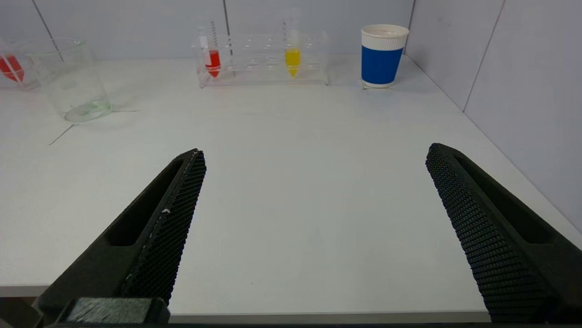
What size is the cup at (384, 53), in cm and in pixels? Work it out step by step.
Actual size ≈ 10.9 cm
Edge pixels: (384, 87), (385, 24)
Size in the image = √((385 - 384)² + (87 - 24)²) = 63 px
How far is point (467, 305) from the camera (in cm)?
21.8
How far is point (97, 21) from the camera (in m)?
0.638
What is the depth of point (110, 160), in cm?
37.4
